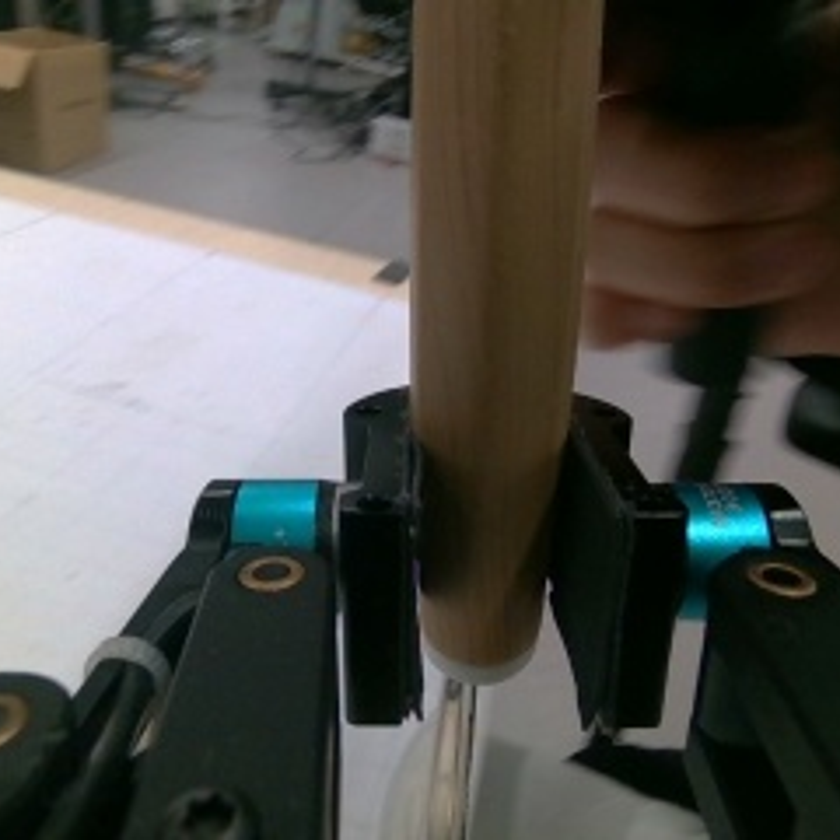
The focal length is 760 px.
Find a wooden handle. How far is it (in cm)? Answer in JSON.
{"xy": [505, 50], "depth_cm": 7.0}
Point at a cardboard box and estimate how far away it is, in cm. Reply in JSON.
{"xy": [26, 78], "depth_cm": 223.4}
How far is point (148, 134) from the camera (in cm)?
291.6
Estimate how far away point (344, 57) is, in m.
3.731
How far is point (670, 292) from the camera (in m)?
0.157
